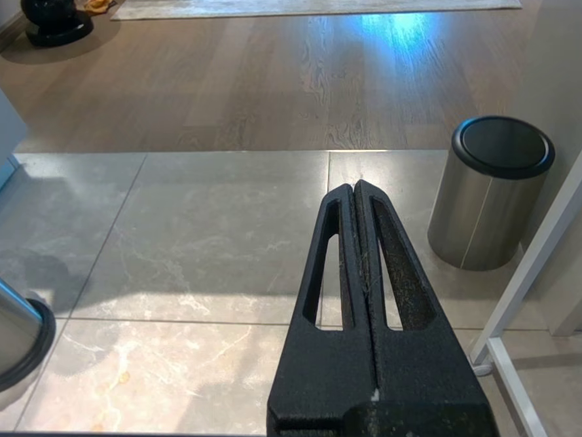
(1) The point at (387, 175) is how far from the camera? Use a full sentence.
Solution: The point at (387, 175) appears at a camera distance of 1.22 m.
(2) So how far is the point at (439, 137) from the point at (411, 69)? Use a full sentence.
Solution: The actual distance between the point at (439, 137) and the point at (411, 69) is close to 0.41 m.
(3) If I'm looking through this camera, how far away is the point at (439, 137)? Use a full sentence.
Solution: The point at (439, 137) sits 1.31 m from the camera.
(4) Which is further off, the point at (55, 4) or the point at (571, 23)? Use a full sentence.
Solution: Given the point at (55, 4) and the point at (571, 23), the farther one from the lens is the point at (55, 4).
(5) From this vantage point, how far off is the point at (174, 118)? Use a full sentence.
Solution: The point at (174, 118) sits 1.50 m from the camera.
